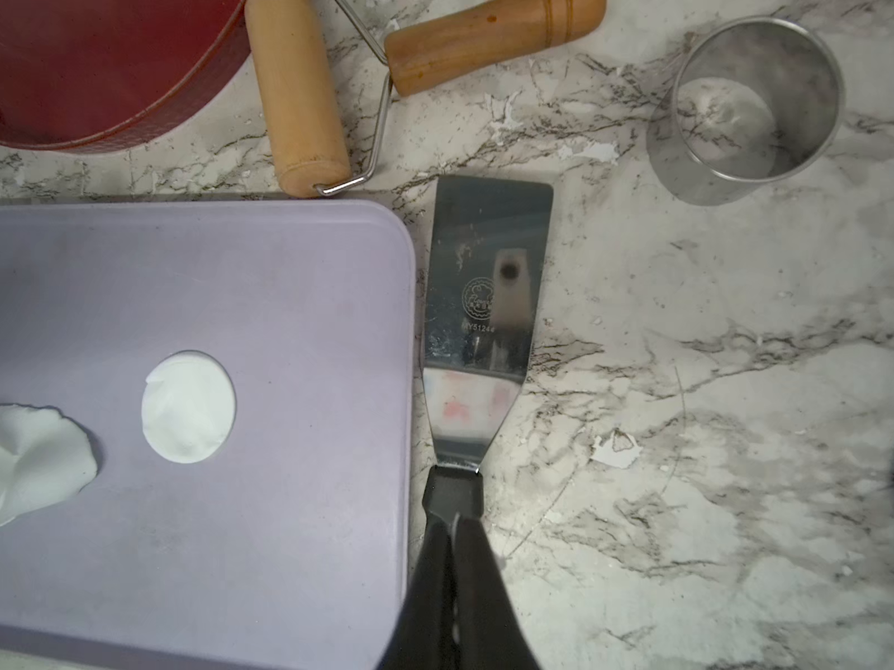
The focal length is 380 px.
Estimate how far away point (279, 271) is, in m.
0.228
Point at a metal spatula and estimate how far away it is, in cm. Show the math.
Position in the image: (492, 215)
Opposite edges: (424, 346), (528, 358)
Size in the image = √((528 - 424)² + (358 - 346)²) = 105 px
Actual size ≈ 5.8 cm
Distance from the camera = focal length · actual size / size in the image = 380 · 5.8 / 105 = 21.0 cm
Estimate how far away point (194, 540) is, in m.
0.233
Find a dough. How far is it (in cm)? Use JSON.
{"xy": [190, 401], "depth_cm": 23.3}
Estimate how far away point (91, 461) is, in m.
0.242
